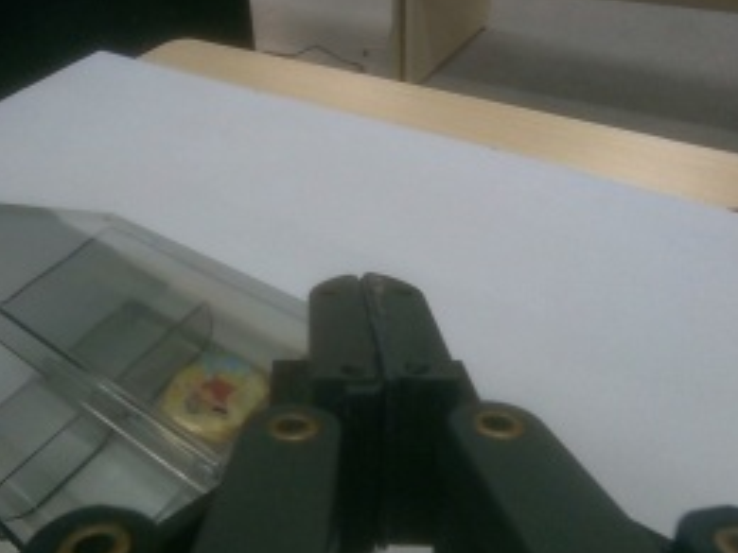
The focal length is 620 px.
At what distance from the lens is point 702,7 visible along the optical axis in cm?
145.9

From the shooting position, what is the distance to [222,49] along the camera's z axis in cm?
60.4

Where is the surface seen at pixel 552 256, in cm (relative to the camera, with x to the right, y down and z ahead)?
(9.4, -1.0, 33.3)

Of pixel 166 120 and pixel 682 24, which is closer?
pixel 166 120

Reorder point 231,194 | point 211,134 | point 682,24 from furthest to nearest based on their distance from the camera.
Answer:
point 682,24
point 211,134
point 231,194

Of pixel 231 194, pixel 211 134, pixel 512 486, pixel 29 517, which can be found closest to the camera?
pixel 512 486

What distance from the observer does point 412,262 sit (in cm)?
33.1

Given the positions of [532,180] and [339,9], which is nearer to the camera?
[532,180]

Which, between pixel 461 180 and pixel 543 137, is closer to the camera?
pixel 461 180

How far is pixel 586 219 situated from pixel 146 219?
10.05 inches

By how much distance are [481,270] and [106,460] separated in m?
0.20

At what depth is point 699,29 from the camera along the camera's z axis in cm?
214.8

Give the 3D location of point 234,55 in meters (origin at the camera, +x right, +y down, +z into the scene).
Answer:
(-0.132, -0.215, 0.590)

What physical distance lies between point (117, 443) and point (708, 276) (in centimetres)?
28.9

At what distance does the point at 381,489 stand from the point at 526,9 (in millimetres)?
2545

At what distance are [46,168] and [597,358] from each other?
0.37m

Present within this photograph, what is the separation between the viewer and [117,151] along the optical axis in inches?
16.77

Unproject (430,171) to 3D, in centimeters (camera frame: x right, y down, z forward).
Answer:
(3.7, -6.6, 39.3)

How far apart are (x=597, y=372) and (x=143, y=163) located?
0.31m

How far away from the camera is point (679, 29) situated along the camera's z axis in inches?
84.91

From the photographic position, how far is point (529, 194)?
374mm

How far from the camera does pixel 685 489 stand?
0.776 ft

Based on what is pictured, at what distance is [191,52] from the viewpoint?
602 mm
